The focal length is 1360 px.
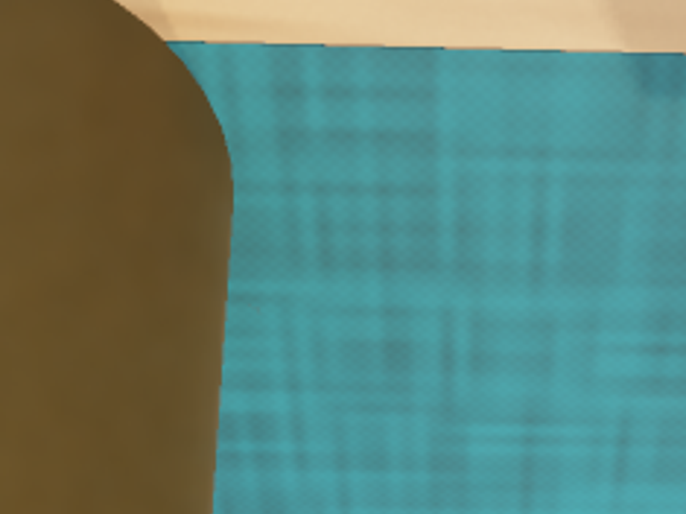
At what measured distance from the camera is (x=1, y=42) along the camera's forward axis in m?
0.121

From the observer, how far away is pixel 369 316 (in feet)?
0.524

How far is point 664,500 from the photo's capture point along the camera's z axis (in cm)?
17.4

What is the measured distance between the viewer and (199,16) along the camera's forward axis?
0.457 feet

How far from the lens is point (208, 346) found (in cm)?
12.0
